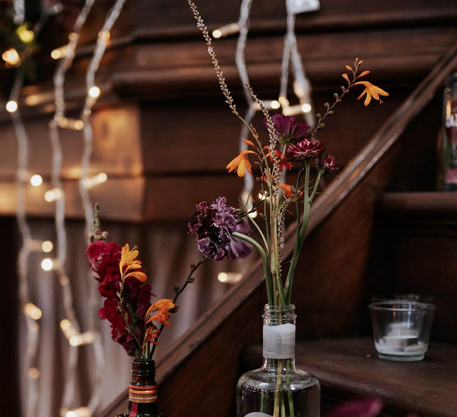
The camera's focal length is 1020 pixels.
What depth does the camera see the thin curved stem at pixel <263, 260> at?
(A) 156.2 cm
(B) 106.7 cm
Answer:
B
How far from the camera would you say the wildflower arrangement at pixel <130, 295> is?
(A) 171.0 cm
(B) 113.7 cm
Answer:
B
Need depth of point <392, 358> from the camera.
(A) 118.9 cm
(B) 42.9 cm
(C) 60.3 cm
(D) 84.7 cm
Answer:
A
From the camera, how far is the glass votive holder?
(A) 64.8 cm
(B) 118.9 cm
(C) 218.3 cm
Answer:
B
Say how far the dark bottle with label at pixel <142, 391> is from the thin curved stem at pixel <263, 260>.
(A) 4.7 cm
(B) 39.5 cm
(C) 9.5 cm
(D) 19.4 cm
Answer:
D
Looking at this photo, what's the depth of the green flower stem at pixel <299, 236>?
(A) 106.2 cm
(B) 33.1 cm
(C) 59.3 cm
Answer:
A
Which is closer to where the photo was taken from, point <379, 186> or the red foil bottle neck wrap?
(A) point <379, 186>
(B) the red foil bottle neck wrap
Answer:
B
